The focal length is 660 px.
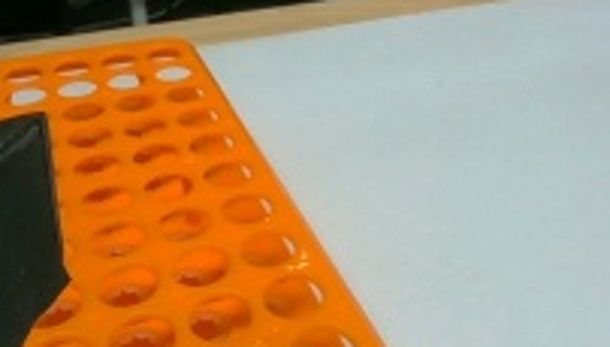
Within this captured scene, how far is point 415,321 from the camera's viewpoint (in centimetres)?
25.7

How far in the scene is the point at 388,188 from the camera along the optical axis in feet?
1.07

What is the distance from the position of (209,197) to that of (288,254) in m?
0.04

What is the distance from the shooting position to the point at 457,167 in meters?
0.34

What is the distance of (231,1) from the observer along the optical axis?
2.13 metres

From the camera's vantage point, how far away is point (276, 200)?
0.789 feet

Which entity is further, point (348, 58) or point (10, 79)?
point (348, 58)

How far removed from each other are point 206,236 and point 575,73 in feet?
1.02

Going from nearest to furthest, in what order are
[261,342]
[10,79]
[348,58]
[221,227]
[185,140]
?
[261,342] < [221,227] < [185,140] < [10,79] < [348,58]

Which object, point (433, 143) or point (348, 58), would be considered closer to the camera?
point (433, 143)

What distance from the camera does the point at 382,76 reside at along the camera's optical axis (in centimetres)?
42.4

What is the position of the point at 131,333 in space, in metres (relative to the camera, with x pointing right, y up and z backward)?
(-0.050, -0.045, -0.193)

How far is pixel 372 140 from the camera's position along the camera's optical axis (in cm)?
36.2

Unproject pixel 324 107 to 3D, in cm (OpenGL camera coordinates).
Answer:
(1.2, 4.0, -39.1)

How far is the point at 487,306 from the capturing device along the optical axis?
0.27 meters

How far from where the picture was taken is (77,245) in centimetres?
22.0

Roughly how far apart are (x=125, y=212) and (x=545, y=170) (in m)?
0.22

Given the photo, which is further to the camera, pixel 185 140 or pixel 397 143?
pixel 397 143

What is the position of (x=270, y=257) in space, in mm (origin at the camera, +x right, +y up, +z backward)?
(-11, -27, -218)

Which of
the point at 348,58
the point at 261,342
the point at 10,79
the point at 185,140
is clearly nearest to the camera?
the point at 261,342

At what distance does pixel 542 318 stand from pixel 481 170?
10.0 cm

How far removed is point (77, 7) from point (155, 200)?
2.05 m

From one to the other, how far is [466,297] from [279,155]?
5.00 inches
